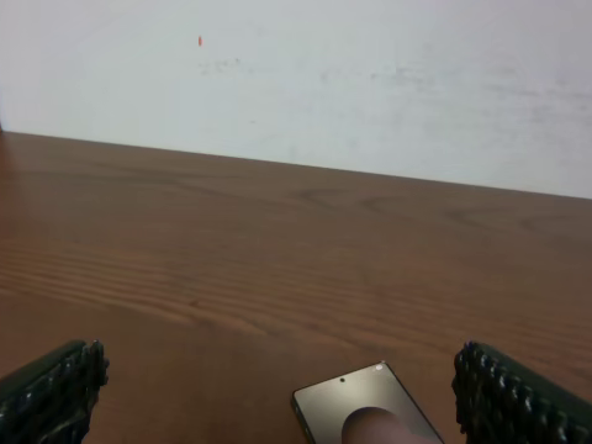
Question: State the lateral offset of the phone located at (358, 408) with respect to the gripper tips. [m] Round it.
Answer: Right by 0.05 metres

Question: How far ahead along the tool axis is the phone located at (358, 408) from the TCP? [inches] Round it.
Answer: Roughly 4 inches

